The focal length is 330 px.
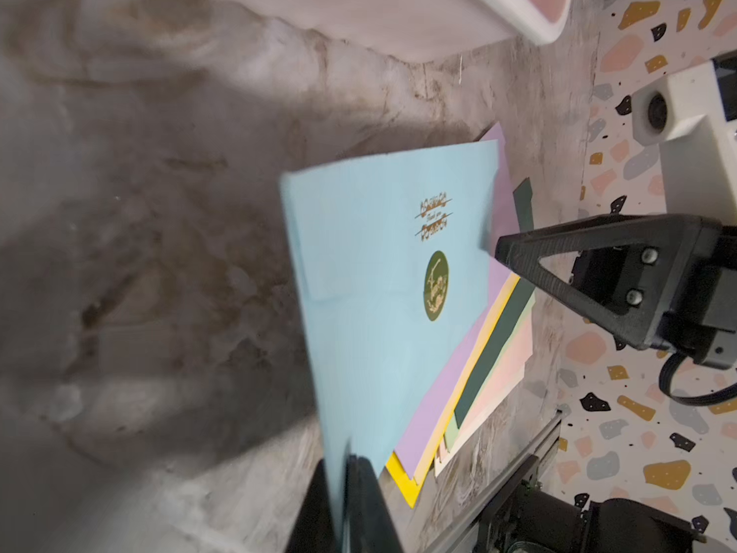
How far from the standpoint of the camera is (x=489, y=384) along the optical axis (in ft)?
0.995

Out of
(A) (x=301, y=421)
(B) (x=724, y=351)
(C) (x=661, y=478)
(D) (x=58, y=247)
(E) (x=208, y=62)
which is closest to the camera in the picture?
(D) (x=58, y=247)

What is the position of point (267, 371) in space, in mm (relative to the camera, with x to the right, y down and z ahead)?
(-37, 32, 118)

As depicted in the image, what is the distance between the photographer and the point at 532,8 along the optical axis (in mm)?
116

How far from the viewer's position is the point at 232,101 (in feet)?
0.329

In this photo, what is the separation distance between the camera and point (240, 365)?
109 millimetres

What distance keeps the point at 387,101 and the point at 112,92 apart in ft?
0.372

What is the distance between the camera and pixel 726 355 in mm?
169

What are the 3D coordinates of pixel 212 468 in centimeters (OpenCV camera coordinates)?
(-5.1, 5.8, 10.4)

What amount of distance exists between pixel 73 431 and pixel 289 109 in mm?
109

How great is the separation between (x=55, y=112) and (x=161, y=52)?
0.030 m

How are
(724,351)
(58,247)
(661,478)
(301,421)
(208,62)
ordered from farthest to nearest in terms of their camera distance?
(661,478) → (724,351) → (301,421) → (208,62) → (58,247)

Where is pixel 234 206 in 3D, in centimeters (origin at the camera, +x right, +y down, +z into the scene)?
(-4.3, -2.0, 10.3)

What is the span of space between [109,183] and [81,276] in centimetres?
2.2

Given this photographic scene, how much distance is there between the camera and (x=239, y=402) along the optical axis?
110 mm

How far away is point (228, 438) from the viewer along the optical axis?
4.24 inches

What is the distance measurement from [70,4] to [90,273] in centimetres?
5.5

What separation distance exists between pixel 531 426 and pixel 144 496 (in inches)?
19.37

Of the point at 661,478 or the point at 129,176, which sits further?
the point at 661,478

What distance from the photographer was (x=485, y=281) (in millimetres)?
266

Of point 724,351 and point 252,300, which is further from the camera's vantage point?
point 724,351

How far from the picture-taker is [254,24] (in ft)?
0.342
